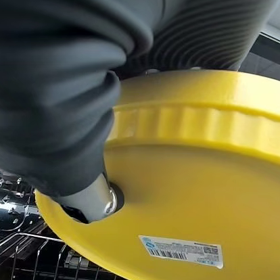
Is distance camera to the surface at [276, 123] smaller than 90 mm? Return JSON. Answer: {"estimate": true}
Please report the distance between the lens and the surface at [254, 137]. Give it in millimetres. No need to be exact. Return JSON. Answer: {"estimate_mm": 66}
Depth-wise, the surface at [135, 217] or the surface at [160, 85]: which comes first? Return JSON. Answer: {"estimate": "surface at [160, 85]"}
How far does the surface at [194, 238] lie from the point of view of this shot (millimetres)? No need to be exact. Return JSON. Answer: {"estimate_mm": 142}
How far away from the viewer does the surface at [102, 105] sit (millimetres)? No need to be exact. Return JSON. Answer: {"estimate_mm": 62}
